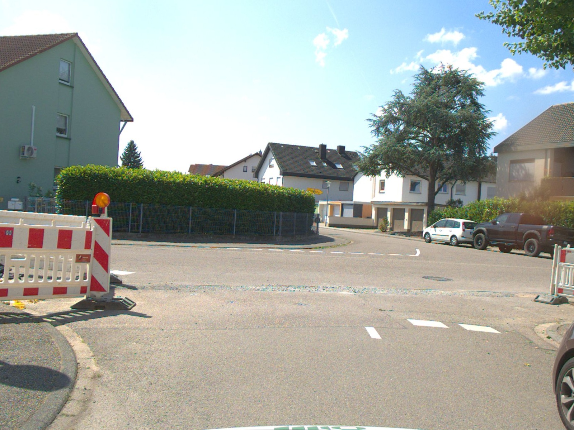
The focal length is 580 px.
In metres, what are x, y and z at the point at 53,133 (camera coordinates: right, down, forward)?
(-12.27, -4.07, 30.52)

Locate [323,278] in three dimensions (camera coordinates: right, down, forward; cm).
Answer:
(79, 131, 1248)

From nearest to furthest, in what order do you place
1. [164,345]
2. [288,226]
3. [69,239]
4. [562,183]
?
[164,345] → [69,239] → [288,226] → [562,183]

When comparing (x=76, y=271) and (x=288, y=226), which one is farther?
(x=288, y=226)

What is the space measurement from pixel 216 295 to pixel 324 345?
11.6 ft

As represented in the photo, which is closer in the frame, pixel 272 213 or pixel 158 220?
pixel 158 220

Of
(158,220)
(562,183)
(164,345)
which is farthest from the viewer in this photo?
(562,183)

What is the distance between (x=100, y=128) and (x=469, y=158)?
25834 millimetres

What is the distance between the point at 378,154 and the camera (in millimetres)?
46449

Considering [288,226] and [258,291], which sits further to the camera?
[288,226]

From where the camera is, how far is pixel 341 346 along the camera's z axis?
6.53m

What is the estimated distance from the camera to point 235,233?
2503 cm

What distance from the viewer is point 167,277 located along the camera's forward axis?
1141 cm

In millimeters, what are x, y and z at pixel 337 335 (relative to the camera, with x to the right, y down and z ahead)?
(611, 1385, 7010)

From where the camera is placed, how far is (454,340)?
7.32 m

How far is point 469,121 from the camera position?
4421 centimetres

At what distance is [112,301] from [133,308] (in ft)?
1.01

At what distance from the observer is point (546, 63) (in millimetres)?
8458

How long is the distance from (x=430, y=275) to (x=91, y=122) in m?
25.0

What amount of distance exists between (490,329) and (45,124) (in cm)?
2721

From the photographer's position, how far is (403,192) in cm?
6497

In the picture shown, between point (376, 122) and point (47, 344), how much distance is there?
147 ft

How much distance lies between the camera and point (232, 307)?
8.51 metres
